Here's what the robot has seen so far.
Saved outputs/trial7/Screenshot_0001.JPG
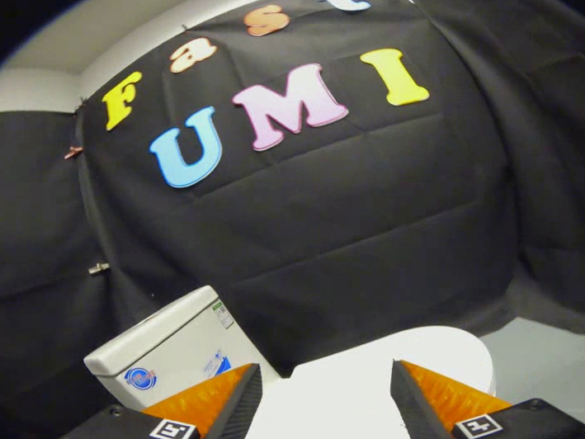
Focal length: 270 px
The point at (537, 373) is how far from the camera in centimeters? Around 41.5 centimetres.
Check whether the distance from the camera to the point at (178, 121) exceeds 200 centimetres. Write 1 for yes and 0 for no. 0
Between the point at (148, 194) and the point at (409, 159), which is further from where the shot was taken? The point at (148, 194) is the more distant one.
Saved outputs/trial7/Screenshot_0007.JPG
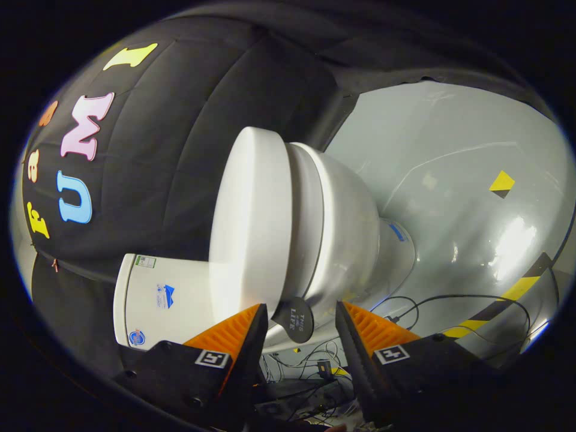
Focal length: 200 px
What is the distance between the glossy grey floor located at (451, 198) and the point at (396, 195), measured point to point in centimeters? Best guess: 16.9 centimetres.
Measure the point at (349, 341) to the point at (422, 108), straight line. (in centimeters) That's roughly 70.5 centimetres.
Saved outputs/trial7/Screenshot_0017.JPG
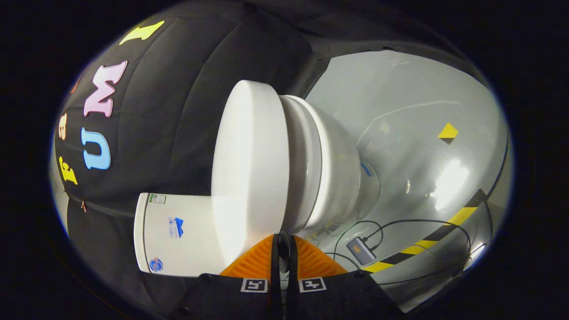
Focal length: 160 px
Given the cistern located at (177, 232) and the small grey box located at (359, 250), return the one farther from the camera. That would be the small grey box.
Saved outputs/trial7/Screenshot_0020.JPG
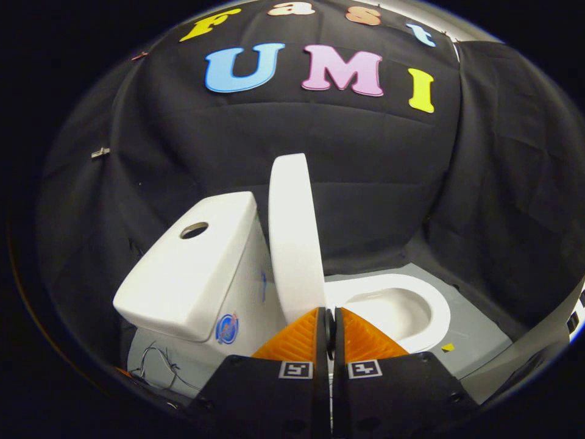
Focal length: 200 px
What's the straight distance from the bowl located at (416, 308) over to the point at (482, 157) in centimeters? approx 98.1 centimetres
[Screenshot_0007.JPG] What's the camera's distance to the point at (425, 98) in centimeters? The depth is 40.8 centimetres.
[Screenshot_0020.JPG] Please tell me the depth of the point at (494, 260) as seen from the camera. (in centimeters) I'd estimate 65.0 centimetres.
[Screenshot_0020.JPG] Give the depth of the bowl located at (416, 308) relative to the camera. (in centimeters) Around 46.1 centimetres.
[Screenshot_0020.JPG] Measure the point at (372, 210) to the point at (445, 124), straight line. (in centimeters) About 73.1 centimetres, straight-line.
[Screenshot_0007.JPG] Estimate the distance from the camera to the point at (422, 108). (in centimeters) I'd say 42.2 centimetres.
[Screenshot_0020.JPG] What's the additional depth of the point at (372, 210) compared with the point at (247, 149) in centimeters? 23.6 centimetres, approximately.
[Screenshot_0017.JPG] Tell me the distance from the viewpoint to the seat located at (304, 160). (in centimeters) The depth is 14.7 centimetres.
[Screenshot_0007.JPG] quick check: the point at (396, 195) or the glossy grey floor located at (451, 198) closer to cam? Looks like the glossy grey floor located at (451, 198).
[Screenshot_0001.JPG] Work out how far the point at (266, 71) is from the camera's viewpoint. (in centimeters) Estimated at 92.5 centimetres.
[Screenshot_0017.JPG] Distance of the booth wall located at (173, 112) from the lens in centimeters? It's about 60.0 centimetres away.
